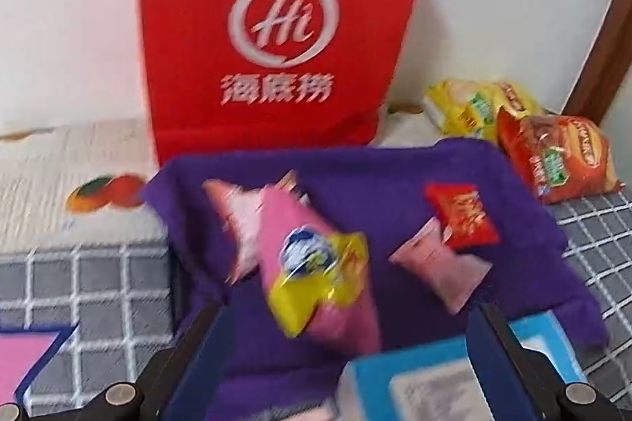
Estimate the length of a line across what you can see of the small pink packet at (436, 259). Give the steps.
Physical span ≈ 6.9 cm
Edge pixels: (412, 238), (473, 291)
Apparent span = √((473 - 412)² + (291 - 238)²) = 81 px
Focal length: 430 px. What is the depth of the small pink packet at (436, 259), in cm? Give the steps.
Distance from the camera = focal length × physical span / apparent span = 430 × 6.9 / 81 = 36.6 cm
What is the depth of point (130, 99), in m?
0.420
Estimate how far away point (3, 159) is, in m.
0.343
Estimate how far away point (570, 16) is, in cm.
56.6
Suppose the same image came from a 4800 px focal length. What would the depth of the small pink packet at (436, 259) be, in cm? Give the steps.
Distance from the camera = focal length × physical span / apparent span = 4800 × 6.9 / 81 = 408.9 cm
